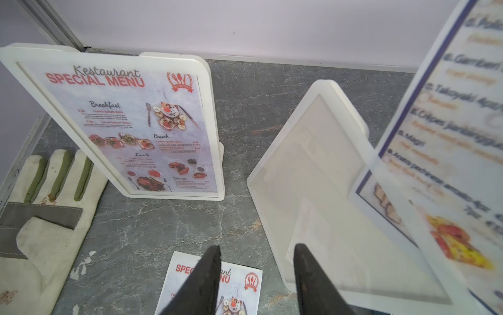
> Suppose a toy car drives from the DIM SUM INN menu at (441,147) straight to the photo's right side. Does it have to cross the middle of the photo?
no
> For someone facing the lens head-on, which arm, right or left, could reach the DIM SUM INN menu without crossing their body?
left
